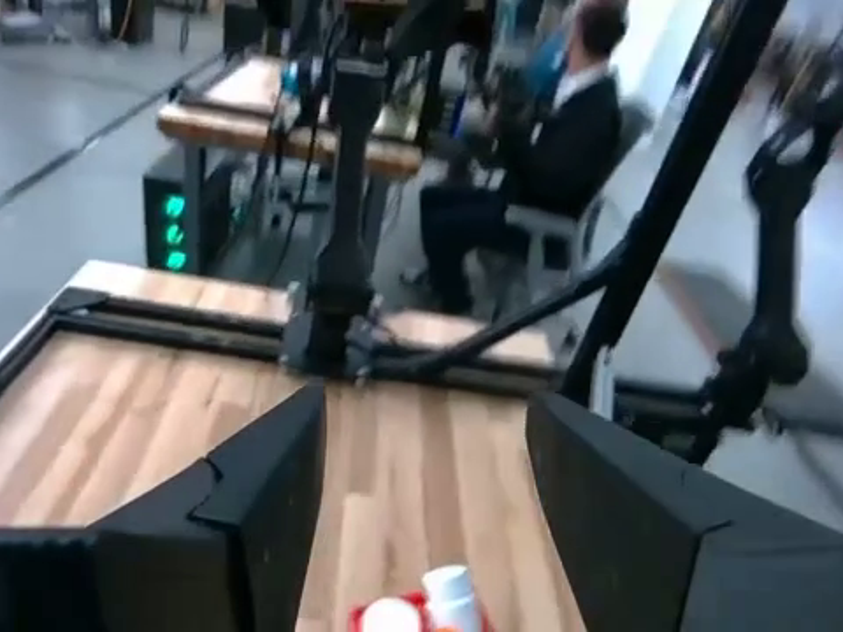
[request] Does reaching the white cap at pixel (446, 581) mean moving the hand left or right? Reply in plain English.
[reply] Aligning the TCP with the white cap at pixel (446, 581) requires a shift to the right.
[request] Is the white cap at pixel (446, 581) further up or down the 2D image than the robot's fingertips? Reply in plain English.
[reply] In the 2D image, the white cap at pixel (446, 581) appears further down.
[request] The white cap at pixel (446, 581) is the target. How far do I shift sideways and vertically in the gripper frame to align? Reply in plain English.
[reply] To center the white cap at pixel (446, 581) on the tool axis, the gripper moves 4.1 cm right and 30.3 cm down.
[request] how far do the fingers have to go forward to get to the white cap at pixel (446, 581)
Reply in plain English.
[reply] The gripper's remaining advance to be level with the white cap at pixel (446, 581) is 26.6 cm.
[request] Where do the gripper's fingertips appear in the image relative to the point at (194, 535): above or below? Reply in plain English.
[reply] The gripper's fingertips appear above the point at (194, 535) in the image.
